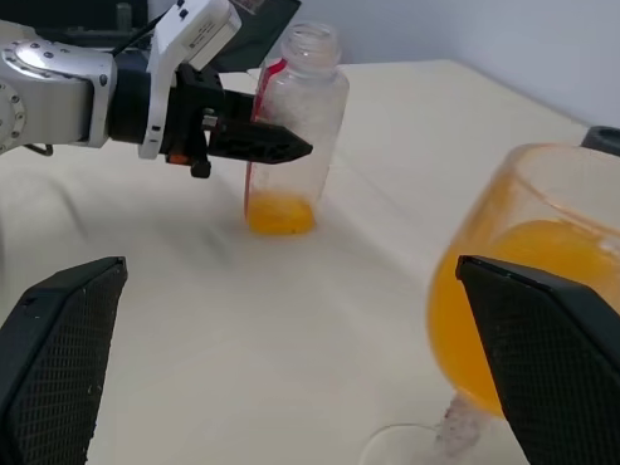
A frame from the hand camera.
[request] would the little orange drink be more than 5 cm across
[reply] nope
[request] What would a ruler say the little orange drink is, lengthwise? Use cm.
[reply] 5.7 cm
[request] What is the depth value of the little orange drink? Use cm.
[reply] 39.5 cm
